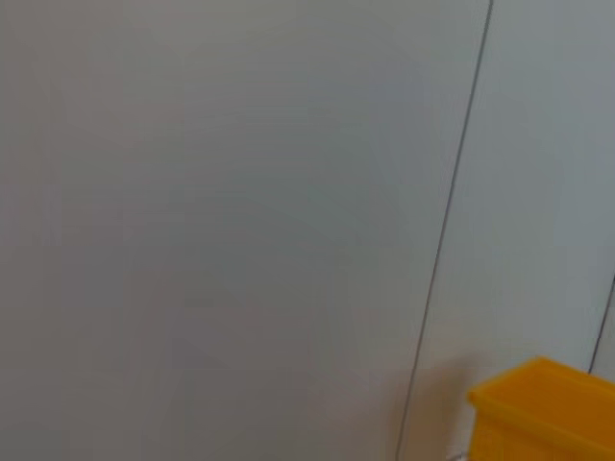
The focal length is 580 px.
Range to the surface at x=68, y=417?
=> 26.1 centimeters
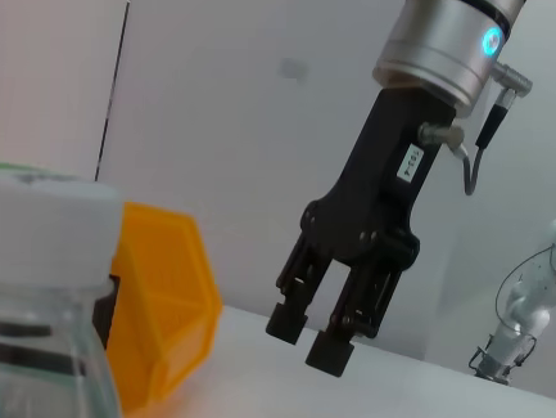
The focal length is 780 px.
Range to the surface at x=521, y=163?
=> 244.7 centimeters
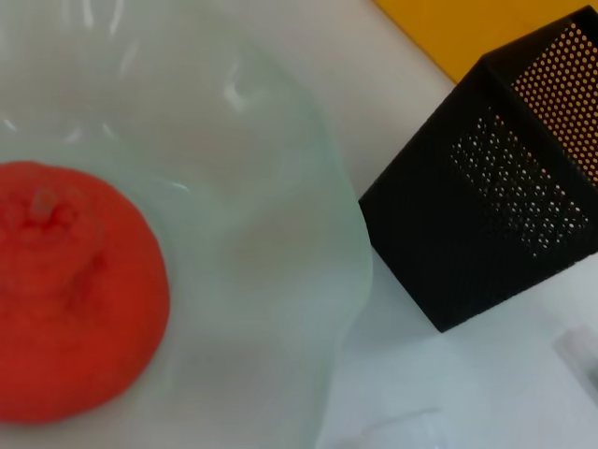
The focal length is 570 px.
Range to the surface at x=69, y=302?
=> 16.9 centimeters
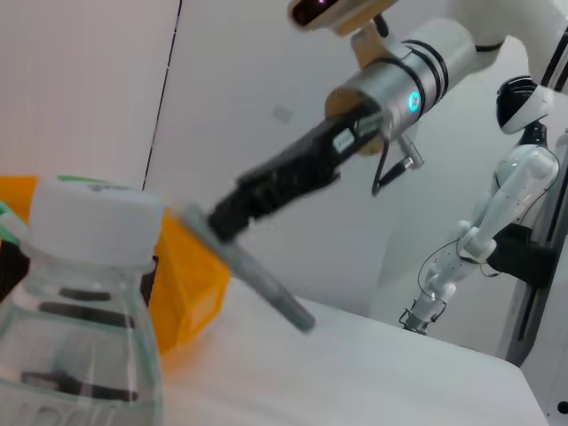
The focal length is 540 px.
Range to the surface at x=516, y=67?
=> 235.6 centimeters
